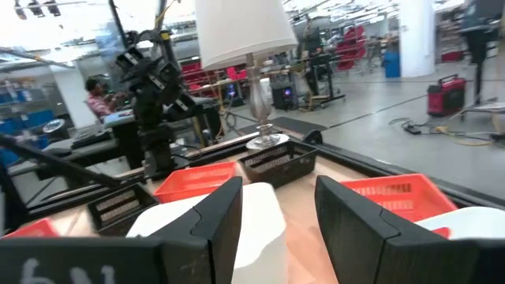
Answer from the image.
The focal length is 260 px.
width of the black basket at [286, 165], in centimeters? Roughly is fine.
16 cm.
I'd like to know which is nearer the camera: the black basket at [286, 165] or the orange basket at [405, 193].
The orange basket.
